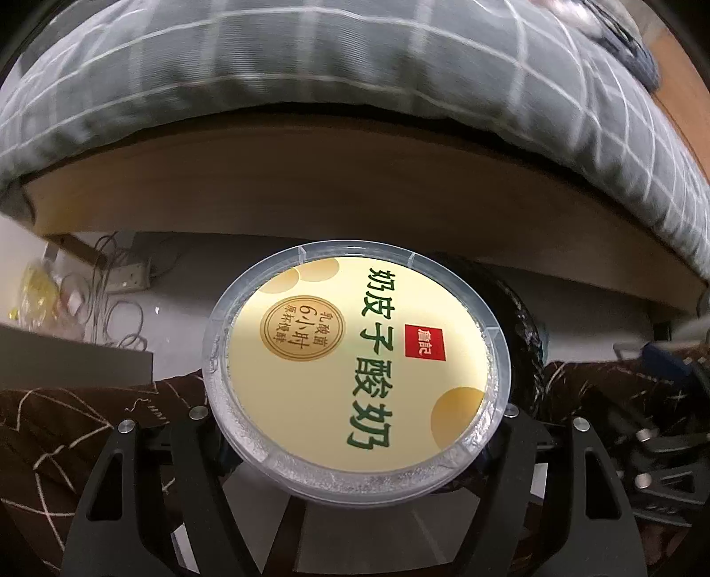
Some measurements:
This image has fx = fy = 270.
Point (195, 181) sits 19.5 centimetres from the camera.
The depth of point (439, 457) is 6.1 centimetres.
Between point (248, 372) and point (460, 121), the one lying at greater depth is point (460, 121).
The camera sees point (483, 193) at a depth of 18.9 centimetres.
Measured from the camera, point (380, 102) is 10.9 centimetres away.
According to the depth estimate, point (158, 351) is 49.1 centimetres from the camera.
